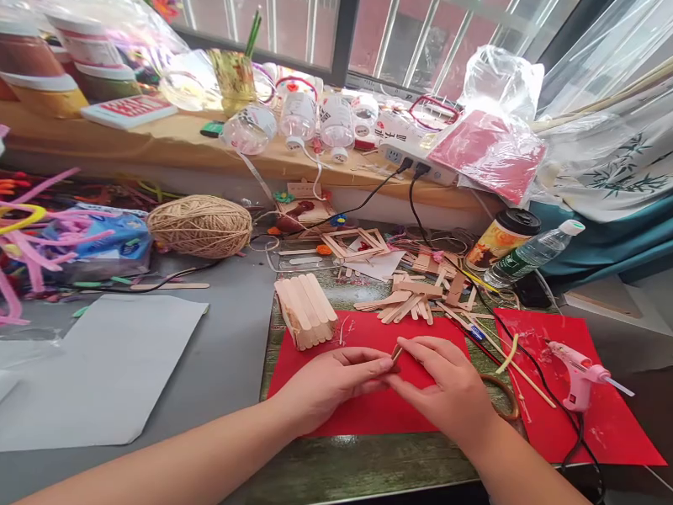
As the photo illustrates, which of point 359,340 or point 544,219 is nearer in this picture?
point 359,340

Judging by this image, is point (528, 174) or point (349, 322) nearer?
point (349, 322)

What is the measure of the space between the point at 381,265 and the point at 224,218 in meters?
0.281

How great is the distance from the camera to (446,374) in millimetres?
249

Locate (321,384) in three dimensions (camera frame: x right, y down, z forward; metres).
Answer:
(-0.014, 0.182, 0.274)

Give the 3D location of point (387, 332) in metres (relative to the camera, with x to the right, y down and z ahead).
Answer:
(0.085, 0.174, 0.415)

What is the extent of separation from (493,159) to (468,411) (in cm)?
57.9

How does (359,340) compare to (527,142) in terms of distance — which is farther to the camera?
(527,142)

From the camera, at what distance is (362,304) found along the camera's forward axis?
0.444m

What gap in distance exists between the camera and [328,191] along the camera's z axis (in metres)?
0.558

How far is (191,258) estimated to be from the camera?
1.641ft

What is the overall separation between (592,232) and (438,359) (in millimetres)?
584

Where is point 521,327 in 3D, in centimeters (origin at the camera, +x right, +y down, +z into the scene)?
(35.2, 19.1, 43.6)

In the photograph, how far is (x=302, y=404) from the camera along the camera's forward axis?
0.260 m

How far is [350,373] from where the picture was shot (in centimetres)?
28.3

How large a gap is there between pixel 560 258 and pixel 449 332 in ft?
1.342

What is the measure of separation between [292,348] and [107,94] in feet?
1.957

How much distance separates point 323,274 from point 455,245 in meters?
0.329

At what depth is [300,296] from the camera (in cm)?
34.0

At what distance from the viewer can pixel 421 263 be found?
1.726ft

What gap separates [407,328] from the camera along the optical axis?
1.392 ft
